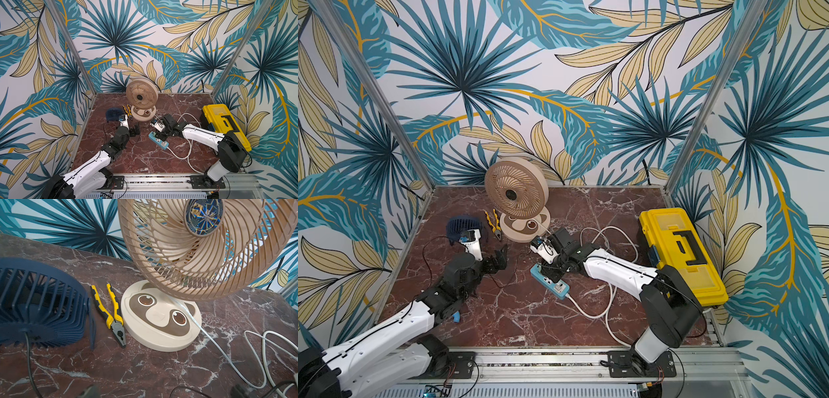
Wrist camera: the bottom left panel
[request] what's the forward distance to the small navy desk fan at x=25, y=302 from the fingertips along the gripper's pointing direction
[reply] In the pointing direction, the distance still to close between the jaws and the small navy desk fan at x=25, y=302 is 88 millimeters.
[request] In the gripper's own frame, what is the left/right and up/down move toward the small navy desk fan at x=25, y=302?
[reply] To face the small navy desk fan at x=25, y=302 head-on, the hand should translate 165 millimeters left and 24 millimeters up.
